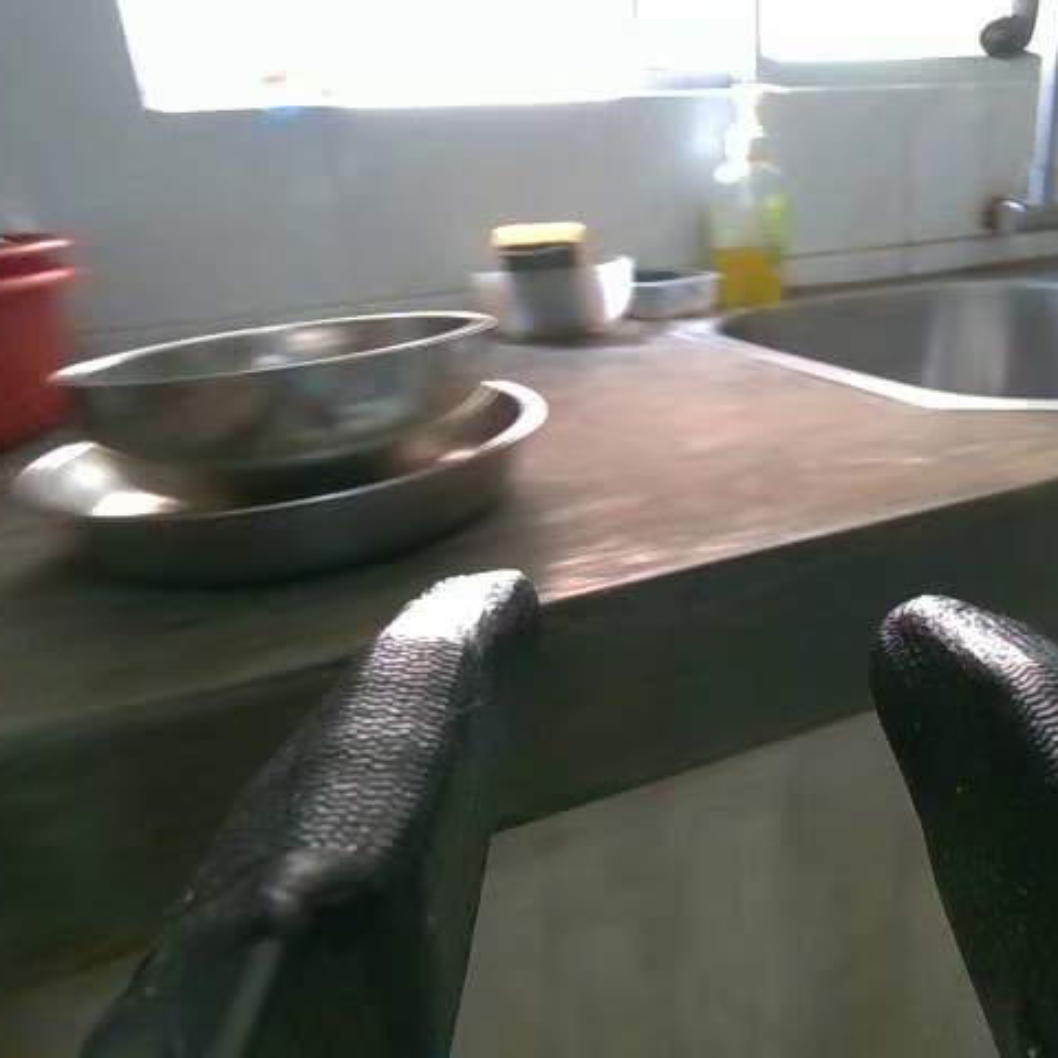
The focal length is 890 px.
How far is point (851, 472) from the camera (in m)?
0.347
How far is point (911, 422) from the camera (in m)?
0.412
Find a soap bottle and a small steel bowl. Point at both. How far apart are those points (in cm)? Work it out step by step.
Soap bottle: pixel (743, 208), depth ≈ 78.6 cm
Small steel bowl: pixel (322, 391), depth ≈ 25.7 cm
Offset in the image plane ≈ 29.8 cm
Depth offset = 78.6 − 25.7 = 52.9 cm
Straight-line distance = √(offset in the image plane² + depth offset²) = √(29.8² + 52.9²) = 60.7 cm
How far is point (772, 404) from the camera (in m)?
0.468
